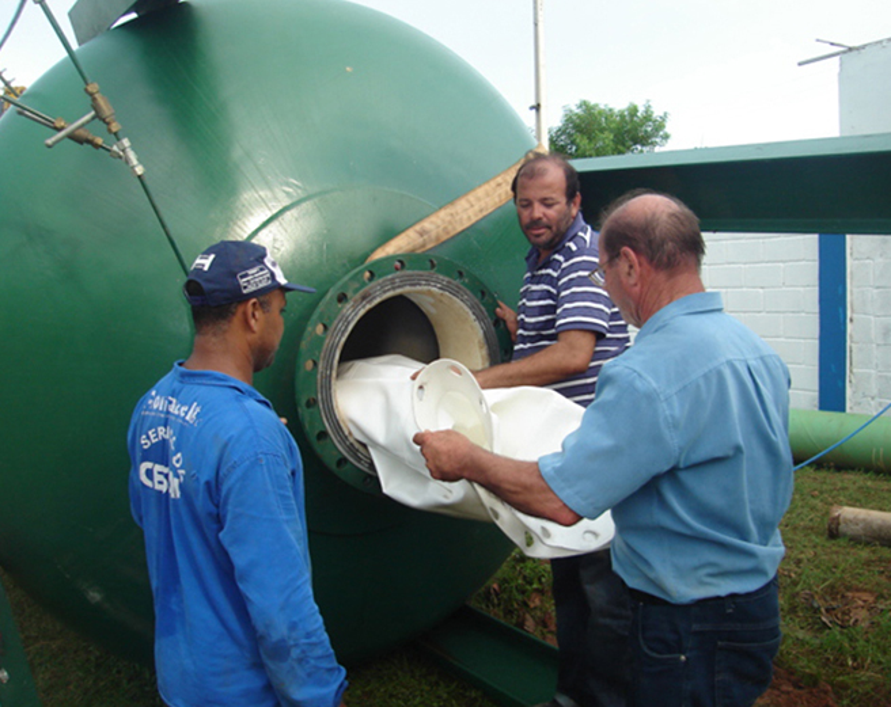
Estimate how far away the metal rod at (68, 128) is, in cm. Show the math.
Edges: (45, 145), (96, 113)
True span: about 14.9 cm
Apparent span = sqrt((96 - 45)^2 + (145 - 113)^2) = 60 px
Focal length: about 770 px
Depth = focal length * true span / apparent span = 770 * 14.9 / 60 = 191.2 cm
